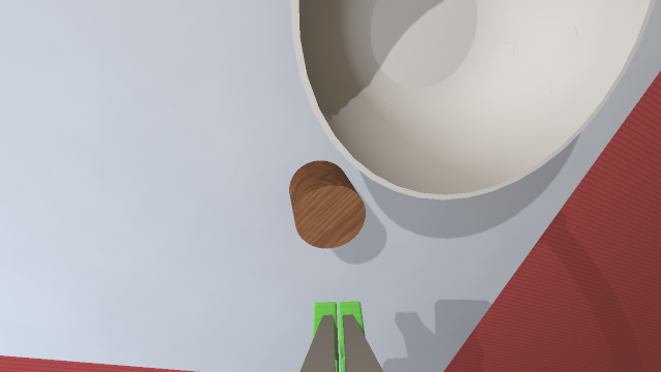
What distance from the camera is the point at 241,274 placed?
0.234 metres

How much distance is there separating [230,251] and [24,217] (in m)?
0.123

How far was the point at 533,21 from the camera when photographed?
7.10 inches

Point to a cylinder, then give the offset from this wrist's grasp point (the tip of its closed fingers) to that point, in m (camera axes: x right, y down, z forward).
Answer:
(325,205), offset (-0.005, -0.036, 0.061)

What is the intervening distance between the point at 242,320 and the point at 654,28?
1.240 ft

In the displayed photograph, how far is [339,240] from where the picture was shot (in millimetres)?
187

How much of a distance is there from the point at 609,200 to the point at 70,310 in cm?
198.7

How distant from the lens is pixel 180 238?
21.2cm

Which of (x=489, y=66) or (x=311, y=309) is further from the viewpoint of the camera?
(x=311, y=309)

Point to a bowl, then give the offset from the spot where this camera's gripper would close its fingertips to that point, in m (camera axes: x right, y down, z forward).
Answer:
[460,83], offset (0.082, -0.114, 0.086)

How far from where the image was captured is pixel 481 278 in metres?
0.289

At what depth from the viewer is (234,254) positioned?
8.89 inches

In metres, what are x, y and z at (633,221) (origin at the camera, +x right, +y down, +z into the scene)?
(1.557, 0.183, 1.579)

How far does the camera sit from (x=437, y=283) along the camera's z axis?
280mm

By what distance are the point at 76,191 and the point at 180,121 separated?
3.04 inches

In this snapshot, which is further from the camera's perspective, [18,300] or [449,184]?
[18,300]

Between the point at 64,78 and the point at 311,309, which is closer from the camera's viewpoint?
the point at 64,78

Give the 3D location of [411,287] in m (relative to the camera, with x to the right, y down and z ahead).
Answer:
(0.073, 0.091, 0.276)

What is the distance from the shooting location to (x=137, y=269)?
8.47 inches
